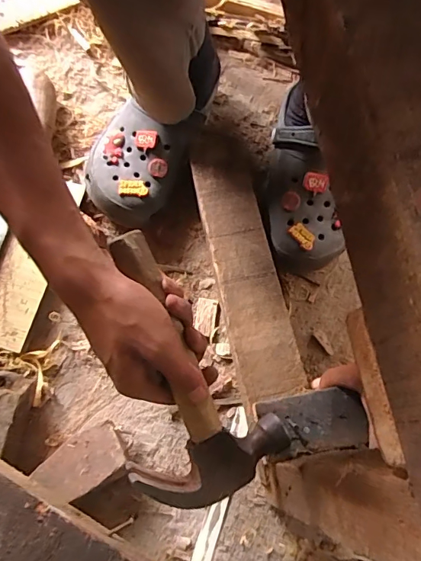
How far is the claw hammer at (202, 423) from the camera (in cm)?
33.9
